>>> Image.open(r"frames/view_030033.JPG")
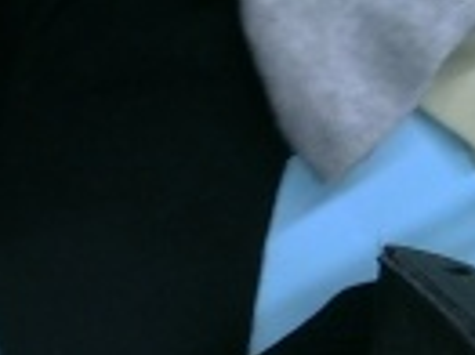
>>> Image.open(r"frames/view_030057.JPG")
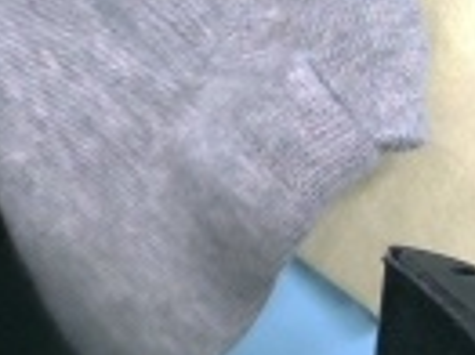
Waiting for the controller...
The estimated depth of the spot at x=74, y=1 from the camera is 5.2 inches.
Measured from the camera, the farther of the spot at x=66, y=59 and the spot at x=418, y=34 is the spot at x=418, y=34.
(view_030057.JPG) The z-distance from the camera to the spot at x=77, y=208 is 4.8 inches.
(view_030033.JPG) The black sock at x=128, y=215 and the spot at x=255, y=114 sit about 1.8 inches from each other.
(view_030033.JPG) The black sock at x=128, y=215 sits 8.4 inches from the camera.
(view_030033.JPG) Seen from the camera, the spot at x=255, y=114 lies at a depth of 9.0 inches.
